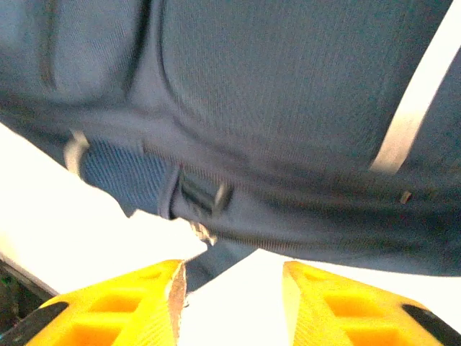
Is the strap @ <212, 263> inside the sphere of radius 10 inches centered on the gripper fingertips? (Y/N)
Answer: Y.
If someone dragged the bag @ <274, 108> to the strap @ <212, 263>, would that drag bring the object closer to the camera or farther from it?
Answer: Farther.
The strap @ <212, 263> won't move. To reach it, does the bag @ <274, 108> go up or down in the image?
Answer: Down.
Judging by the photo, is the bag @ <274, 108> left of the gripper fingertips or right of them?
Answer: Right.
